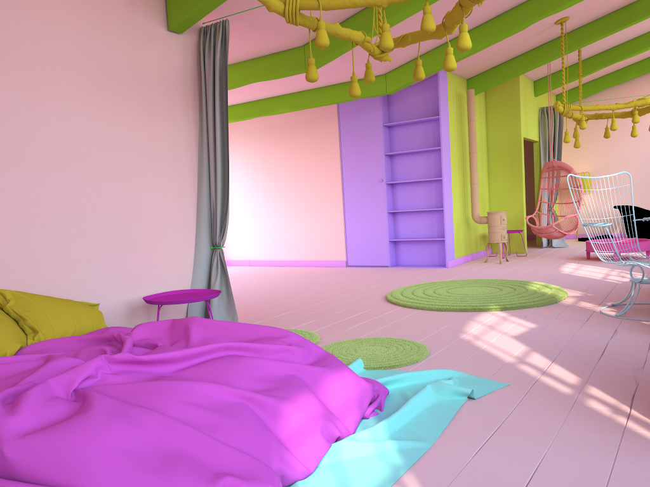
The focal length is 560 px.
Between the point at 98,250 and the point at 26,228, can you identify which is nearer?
the point at 26,228

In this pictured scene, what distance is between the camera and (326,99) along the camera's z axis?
28.7 ft

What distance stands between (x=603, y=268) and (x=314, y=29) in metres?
5.59

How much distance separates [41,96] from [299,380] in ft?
9.27

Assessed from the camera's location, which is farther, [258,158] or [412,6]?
[258,158]

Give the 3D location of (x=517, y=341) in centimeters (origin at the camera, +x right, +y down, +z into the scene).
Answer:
(141, 67, 412)

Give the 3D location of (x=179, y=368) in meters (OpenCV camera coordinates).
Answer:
(-0.66, 0.54, 2.55)

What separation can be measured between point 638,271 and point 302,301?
4.35 metres

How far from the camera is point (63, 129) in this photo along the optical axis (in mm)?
4048

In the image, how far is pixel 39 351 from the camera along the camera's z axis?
3019 mm

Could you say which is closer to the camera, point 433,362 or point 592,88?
point 433,362

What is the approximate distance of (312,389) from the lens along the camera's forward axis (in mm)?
2635

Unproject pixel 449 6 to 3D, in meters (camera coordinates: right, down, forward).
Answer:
(1.45, -2.84, 6.54)

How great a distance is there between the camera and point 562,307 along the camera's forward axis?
5241 millimetres

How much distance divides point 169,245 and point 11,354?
1.99m

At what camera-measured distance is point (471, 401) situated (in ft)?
9.72

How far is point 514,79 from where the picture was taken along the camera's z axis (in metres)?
10.0

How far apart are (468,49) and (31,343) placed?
3237 mm

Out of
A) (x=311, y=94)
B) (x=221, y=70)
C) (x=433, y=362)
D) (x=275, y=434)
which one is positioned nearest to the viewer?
(x=275, y=434)

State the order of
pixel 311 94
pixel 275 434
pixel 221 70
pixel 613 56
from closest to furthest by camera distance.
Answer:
pixel 275 434 < pixel 221 70 < pixel 311 94 < pixel 613 56

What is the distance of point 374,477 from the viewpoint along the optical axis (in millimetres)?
2200

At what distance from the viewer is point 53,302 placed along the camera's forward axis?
11.6 ft

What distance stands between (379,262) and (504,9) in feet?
13.8
